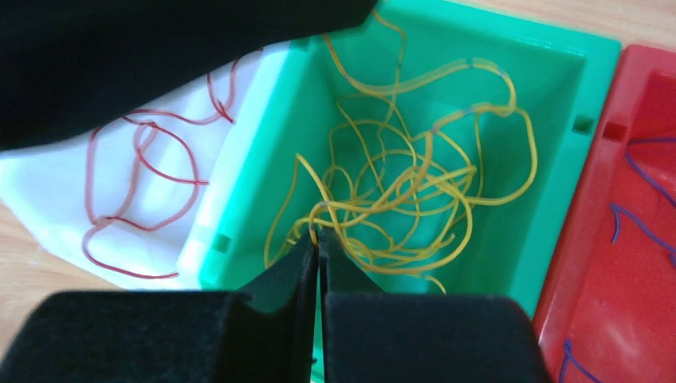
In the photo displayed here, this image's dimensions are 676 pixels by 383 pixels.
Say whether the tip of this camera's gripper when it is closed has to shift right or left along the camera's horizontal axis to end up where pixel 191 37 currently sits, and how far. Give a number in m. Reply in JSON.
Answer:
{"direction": "left", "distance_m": 0.021}

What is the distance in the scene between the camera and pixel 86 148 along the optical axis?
0.628 ft

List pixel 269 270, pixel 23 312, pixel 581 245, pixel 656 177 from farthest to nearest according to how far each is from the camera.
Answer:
pixel 23 312, pixel 656 177, pixel 581 245, pixel 269 270

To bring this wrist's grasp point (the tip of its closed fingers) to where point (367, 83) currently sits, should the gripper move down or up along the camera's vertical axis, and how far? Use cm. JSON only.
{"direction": "up", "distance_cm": 7.7}

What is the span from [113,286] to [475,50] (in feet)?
0.850

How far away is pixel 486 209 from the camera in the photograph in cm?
17.7

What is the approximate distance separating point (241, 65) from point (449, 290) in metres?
0.193

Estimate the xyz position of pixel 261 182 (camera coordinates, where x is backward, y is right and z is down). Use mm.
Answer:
(-142, -30, -3)

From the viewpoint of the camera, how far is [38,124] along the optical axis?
52 millimetres

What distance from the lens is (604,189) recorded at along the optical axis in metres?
0.119

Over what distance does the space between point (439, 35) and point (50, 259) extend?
0.289 m

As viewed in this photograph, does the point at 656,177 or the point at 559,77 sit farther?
the point at 656,177

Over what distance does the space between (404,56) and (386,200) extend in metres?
0.081

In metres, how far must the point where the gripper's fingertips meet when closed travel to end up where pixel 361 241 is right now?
0.058

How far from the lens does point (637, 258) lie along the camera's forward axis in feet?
0.591

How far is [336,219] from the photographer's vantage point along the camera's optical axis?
19.7 cm

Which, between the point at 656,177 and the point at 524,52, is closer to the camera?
the point at 524,52

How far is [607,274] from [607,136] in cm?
9.7

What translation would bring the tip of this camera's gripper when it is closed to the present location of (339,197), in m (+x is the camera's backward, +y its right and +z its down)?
(-0.060, 0.009, -0.015)

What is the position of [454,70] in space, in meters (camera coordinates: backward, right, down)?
(-0.163, 0.057, -0.057)

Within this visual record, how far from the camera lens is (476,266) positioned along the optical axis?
0.165 m

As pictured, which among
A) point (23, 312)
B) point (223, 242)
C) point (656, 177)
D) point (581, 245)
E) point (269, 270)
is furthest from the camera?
point (23, 312)

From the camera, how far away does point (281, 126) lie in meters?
0.141

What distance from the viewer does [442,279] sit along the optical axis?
0.194 m

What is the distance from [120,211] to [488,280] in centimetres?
22.7

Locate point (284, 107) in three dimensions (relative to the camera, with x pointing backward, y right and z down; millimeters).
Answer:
(-142, -21, -34)
